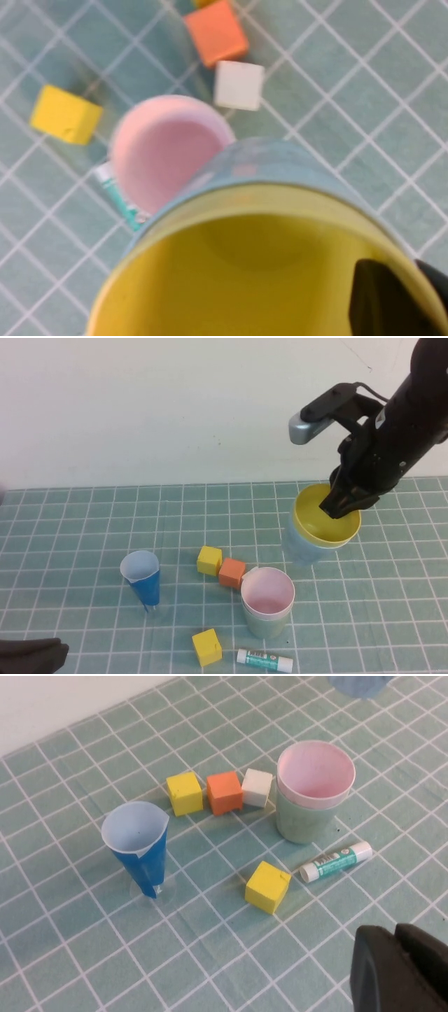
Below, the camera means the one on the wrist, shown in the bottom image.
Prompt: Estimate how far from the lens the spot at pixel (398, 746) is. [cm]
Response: 59.0

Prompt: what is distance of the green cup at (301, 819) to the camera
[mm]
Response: 439

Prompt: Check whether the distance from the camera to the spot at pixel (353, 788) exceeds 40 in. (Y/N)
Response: N

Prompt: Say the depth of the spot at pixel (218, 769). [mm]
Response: 562

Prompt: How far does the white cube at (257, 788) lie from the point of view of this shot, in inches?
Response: 20.0

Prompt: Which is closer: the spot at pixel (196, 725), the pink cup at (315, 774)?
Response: pink cup at (315, 774)

